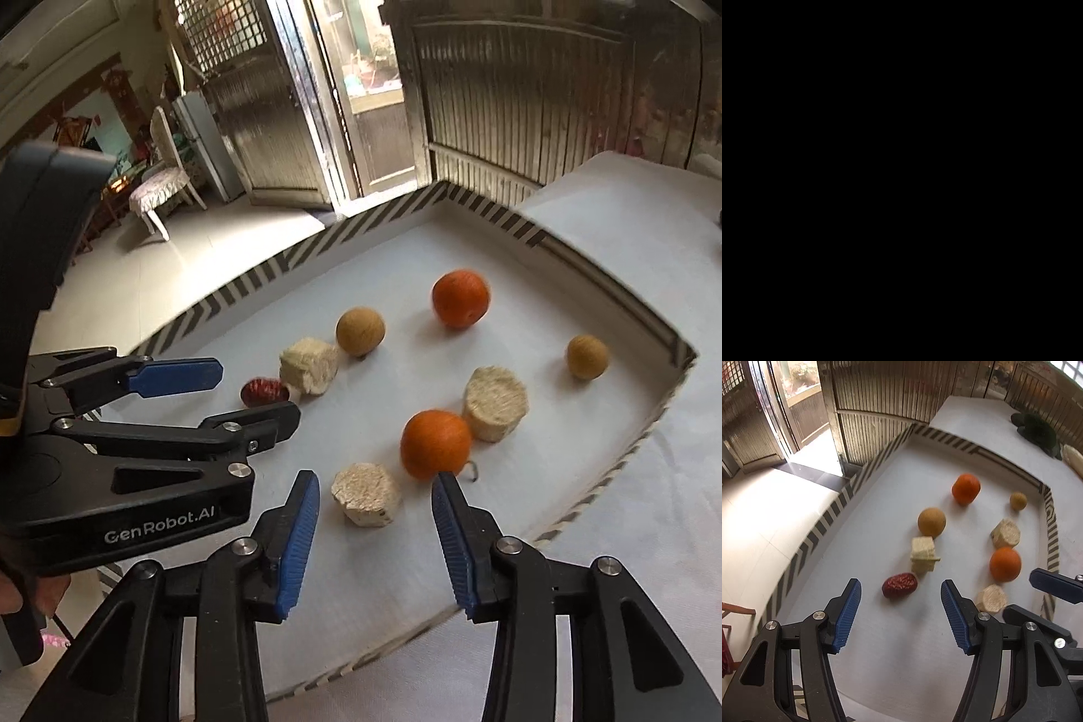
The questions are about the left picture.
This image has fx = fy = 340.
Can you estimate how wide the pale cut chunk at (366, 493) actually is? Reply in plain English.
Answer: The real-world width of the pale cut chunk at (366, 493) is close to 0.025 m.
How far into the scene is the pale cut chunk at (366, 493), counting from the camera? Reply in plain English.
Answer: From the viewpoint of this photo, the pale cut chunk at (366, 493) is 0.139 m away.
The orange at (434, 443) is how far from the camera? Reply in plain English.
Answer: The z-distance from the camera to the orange at (434, 443) is 0.133 m.
The pale cut chunk at (366, 493) is how far from the orange at (434, 443)? Reply in plain English.
Answer: A string stretched from the orange at (434, 443) to the pale cut chunk at (366, 493) would measure 0.036 m.
